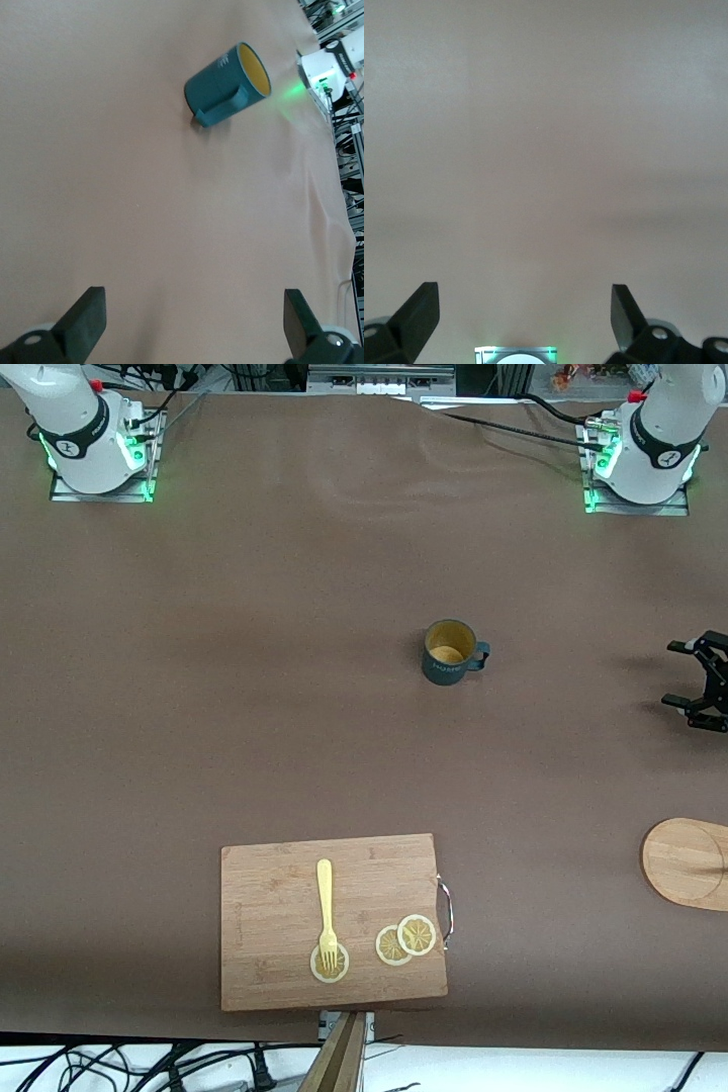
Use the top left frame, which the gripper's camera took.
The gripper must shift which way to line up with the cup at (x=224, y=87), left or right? right
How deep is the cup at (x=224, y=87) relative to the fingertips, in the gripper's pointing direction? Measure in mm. Around 231 millimeters to go.
